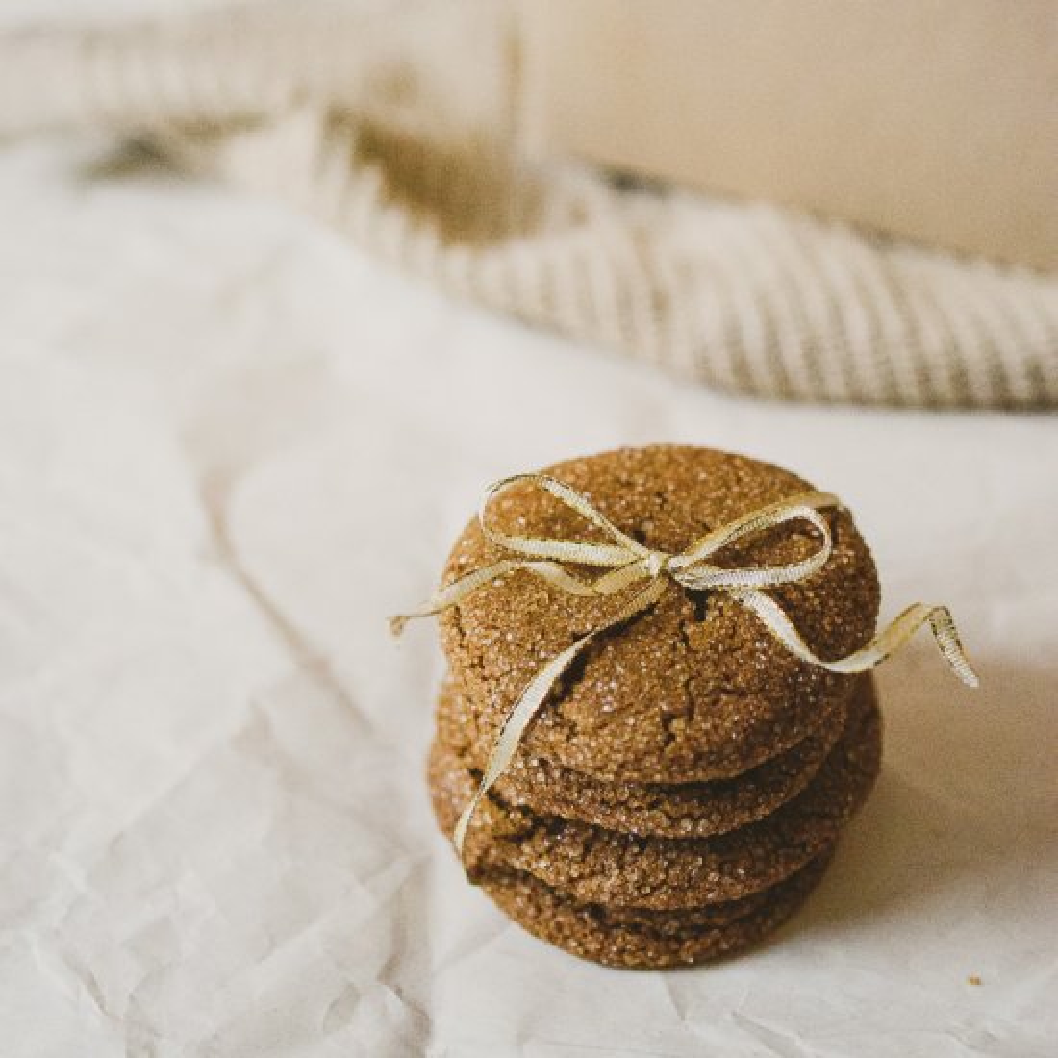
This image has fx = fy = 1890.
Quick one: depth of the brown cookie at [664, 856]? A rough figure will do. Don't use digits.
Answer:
thirty centimetres
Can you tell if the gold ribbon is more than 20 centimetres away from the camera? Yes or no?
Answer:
yes
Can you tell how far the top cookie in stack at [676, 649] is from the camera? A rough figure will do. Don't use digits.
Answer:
twenty-nine centimetres
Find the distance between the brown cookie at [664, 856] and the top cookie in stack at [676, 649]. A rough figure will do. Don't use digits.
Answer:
three centimetres
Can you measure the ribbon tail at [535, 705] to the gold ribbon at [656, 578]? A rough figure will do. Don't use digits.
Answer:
three centimetres
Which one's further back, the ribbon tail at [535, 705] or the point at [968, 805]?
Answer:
the point at [968, 805]
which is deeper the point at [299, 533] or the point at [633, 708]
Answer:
the point at [299, 533]
